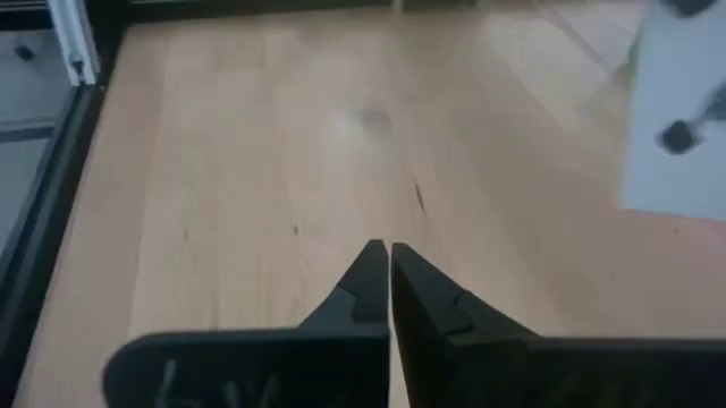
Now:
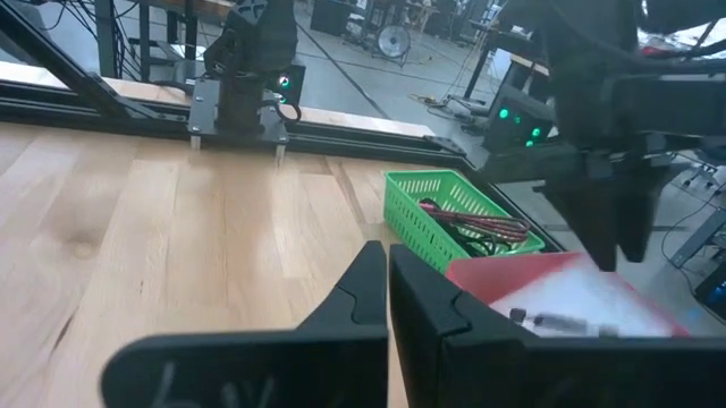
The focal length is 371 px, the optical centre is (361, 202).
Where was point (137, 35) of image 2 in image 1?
out of view
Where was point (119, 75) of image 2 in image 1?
out of view
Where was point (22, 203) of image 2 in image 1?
[303, 91]
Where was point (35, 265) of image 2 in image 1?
[357, 145]
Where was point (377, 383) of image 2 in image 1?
on the gripper
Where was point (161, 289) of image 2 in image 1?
[469, 155]
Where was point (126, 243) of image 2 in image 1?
[410, 116]
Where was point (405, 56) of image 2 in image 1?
out of view
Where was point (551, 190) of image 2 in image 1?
out of view
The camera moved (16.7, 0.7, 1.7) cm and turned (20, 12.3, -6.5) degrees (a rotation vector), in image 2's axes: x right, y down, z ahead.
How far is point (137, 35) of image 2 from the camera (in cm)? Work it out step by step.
Match in image 1: out of view, so can't triangulate
Estimated depth ~ 262.1 cm
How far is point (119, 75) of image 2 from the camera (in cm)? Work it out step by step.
Match in image 1: out of view, so can't triangulate
Estimated depth ~ 154.2 cm
